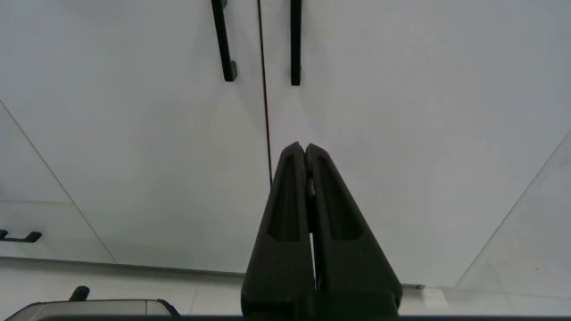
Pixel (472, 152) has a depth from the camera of 0.409 m.
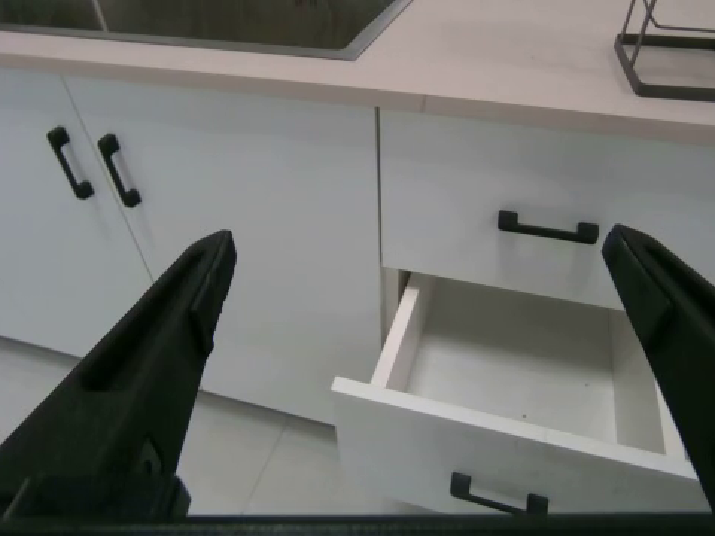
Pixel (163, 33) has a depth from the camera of 0.945 m.
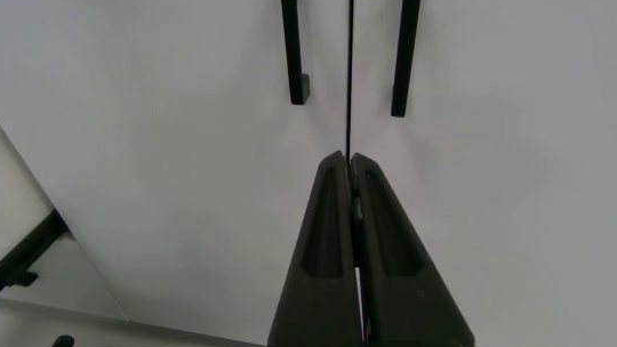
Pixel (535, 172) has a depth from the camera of 0.316 m.
